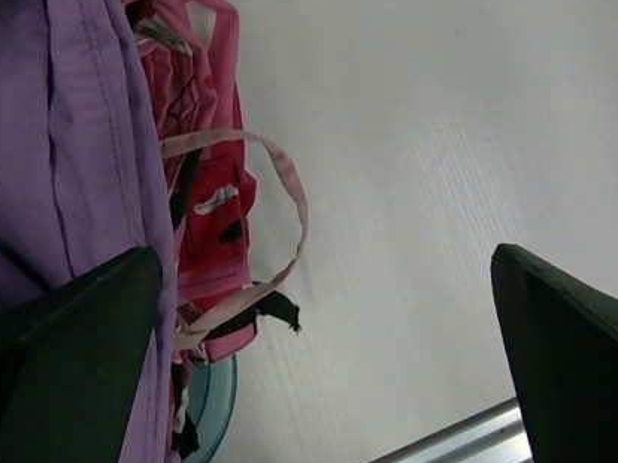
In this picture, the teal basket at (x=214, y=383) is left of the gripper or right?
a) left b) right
a
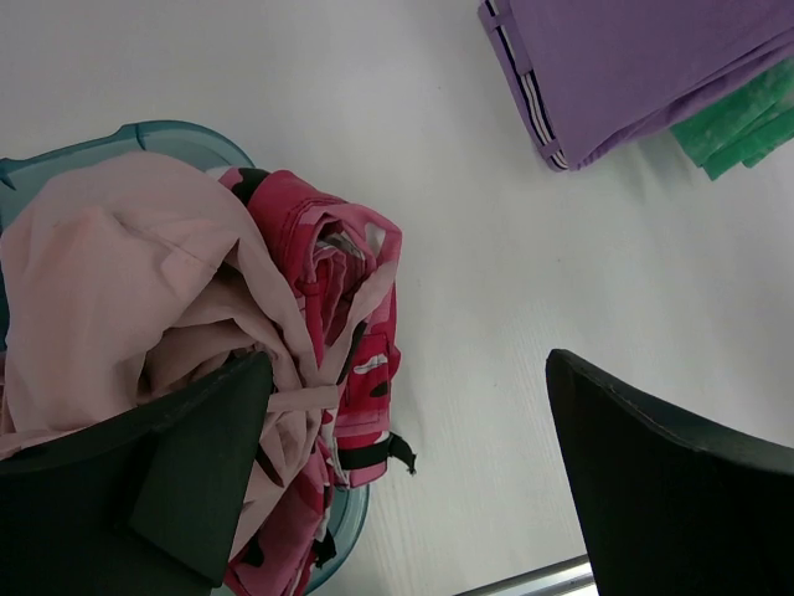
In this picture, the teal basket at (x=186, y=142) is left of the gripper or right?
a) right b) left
b
